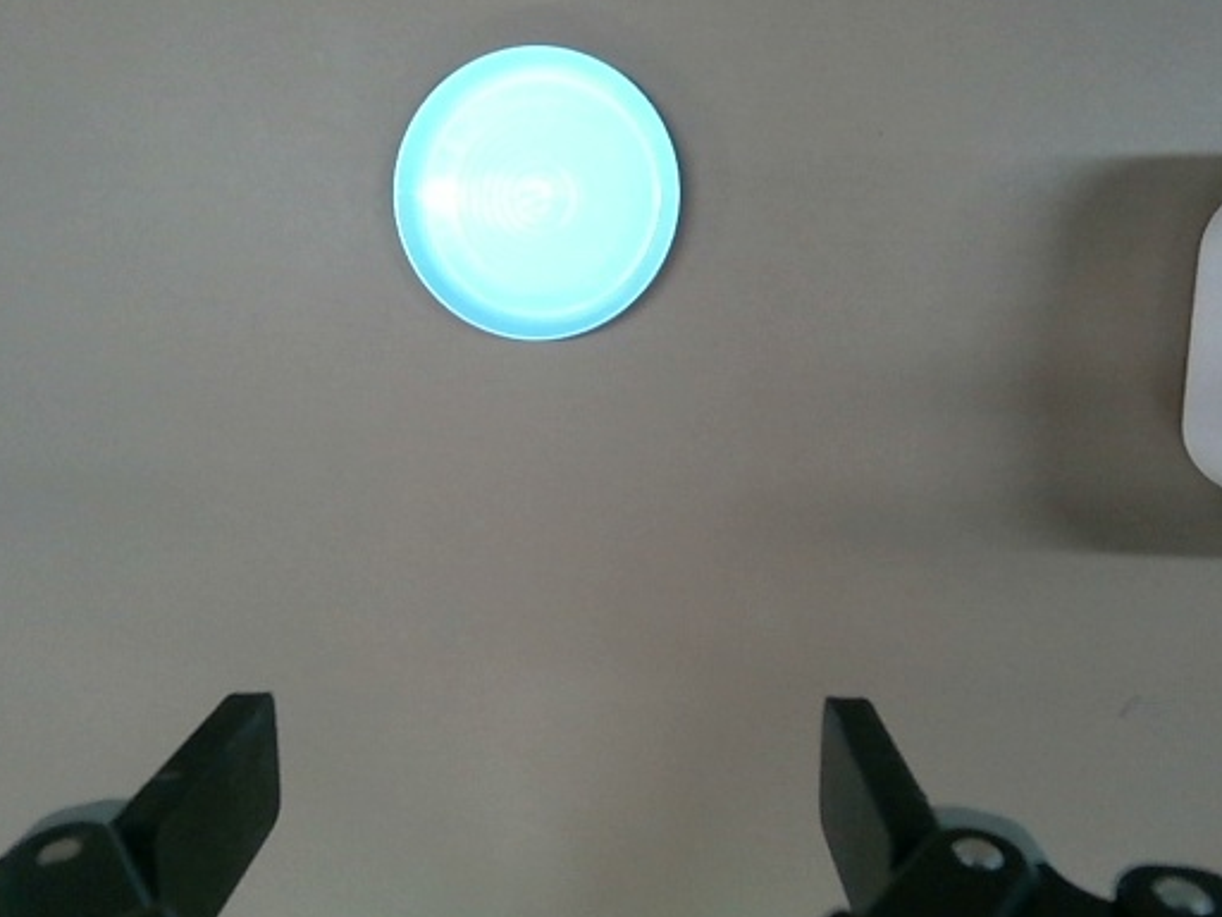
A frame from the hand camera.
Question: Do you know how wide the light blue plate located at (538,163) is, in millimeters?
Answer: 184 mm.

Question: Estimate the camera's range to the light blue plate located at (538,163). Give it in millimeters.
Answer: 599 mm.

